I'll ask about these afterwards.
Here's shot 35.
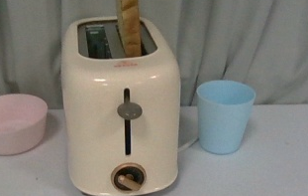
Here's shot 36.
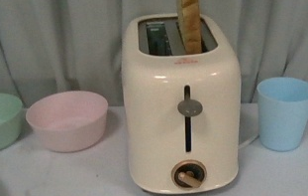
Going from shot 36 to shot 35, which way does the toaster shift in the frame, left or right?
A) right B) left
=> B) left
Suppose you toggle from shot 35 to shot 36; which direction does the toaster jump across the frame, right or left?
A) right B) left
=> A) right
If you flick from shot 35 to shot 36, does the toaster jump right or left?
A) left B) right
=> B) right
